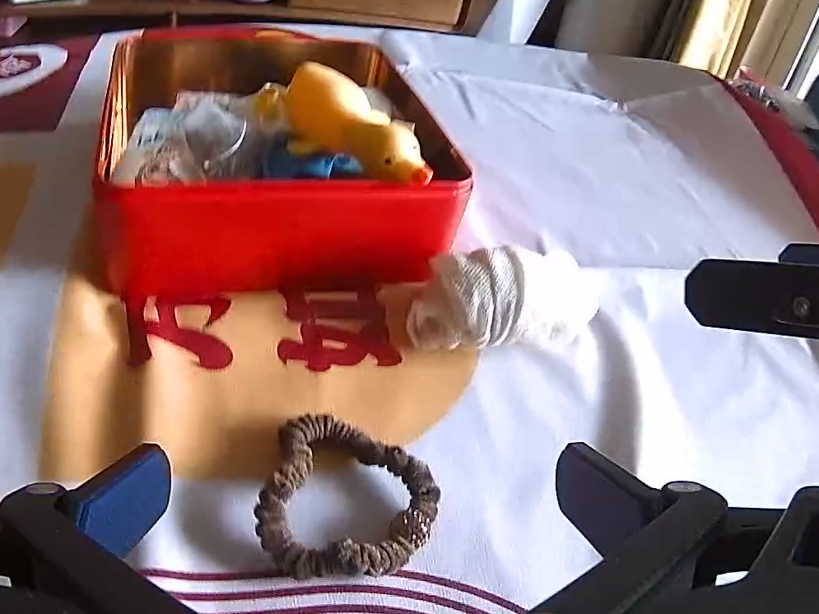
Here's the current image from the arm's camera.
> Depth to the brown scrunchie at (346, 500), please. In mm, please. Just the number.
227
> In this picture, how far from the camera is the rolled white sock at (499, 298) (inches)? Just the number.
10.5
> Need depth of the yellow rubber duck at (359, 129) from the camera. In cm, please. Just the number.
28.9
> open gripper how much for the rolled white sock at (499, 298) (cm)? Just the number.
4.6
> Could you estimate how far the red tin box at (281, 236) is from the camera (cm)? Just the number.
27.5
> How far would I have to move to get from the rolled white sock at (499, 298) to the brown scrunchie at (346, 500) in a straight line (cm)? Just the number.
10.9
